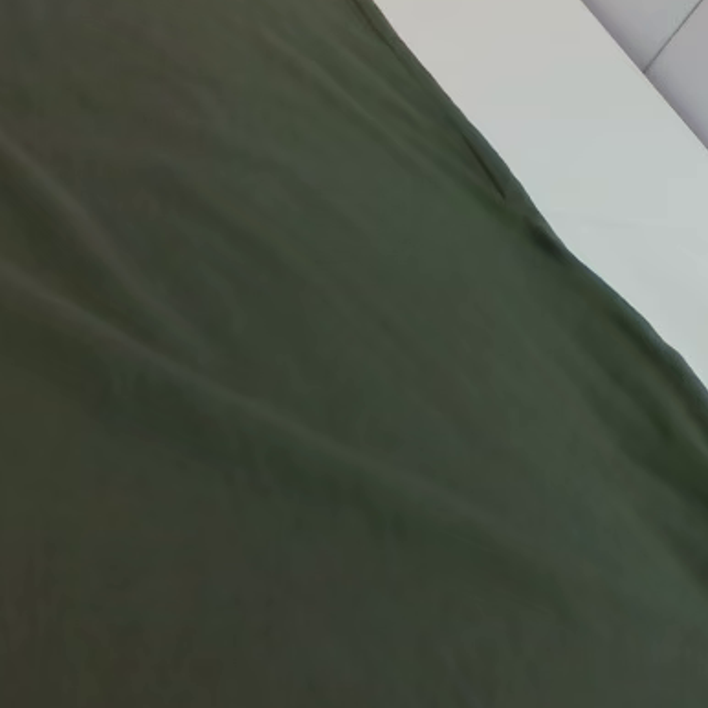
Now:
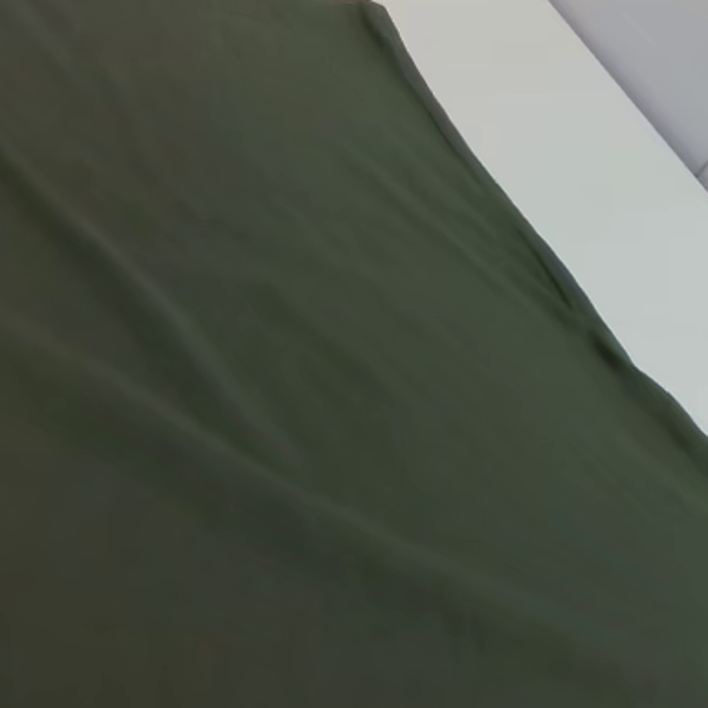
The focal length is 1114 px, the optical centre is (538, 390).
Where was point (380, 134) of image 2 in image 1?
[297, 14]
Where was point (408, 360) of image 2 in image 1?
[324, 245]
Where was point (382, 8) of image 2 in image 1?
out of view
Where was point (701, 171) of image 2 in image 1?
[648, 67]
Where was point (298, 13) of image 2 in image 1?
out of view
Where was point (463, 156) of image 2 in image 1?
[389, 41]
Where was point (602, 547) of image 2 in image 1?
[535, 437]
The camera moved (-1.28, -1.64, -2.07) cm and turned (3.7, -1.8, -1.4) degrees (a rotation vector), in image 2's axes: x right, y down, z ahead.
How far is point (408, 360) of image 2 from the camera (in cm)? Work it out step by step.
In image 1: (324, 245)
Lens distortion: small
Corrected for the turn = (324, 245) rotated by (-3.7, 1.8, 1.4) degrees = (364, 314)
Disparity in y = 314 - 360 = -46 px
Pixels from centre = 314 - 390 = -76 px
Depth = (focal length * move down - pixels from centre * move ahead) / disparity = (1114 * (-1.64) - (-76) * (-2.07)) / (-46) = (-1826.96 - 157.32) / (-46) = -1984.28 / (-46) = 43.1 cm
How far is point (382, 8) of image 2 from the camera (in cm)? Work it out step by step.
In image 1: out of view, so can't triangulate
Estimated depth ~ 68.7 cm
